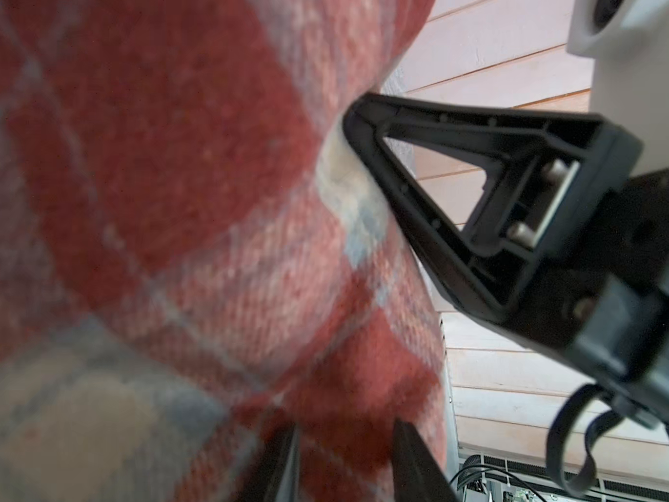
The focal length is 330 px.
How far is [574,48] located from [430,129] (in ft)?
0.28

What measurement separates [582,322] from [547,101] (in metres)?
0.41

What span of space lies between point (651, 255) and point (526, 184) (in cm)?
3.7

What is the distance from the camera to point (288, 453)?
8.0 centimetres

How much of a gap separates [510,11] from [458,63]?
7.0 cm

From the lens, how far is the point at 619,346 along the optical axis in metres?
0.08

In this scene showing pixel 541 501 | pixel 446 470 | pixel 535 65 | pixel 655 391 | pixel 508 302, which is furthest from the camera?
pixel 541 501

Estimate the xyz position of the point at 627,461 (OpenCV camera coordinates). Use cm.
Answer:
(47.6, 31.9, 51.2)

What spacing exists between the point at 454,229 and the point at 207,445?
0.09 m

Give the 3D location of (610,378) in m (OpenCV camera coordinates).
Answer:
(0.066, 0.029, 0.076)

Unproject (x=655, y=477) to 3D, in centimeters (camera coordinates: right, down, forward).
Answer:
(51.3, 33.7, 50.2)

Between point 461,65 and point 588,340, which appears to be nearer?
point 588,340

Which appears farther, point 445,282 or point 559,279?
point 445,282

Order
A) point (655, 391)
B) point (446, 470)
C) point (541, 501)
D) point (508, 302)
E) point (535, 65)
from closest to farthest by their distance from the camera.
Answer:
point (655, 391), point (508, 302), point (535, 65), point (446, 470), point (541, 501)

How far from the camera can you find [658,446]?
48.3 centimetres

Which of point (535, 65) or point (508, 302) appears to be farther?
point (535, 65)

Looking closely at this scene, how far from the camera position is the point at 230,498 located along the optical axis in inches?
3.42

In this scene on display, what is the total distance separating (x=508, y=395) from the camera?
0.56 metres

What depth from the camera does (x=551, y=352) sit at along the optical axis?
3.30 inches

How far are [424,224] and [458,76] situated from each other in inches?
15.21

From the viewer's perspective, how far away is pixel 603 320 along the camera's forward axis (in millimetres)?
76

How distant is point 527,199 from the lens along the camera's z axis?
0.10 metres

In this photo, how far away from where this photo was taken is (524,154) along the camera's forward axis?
0.348ft
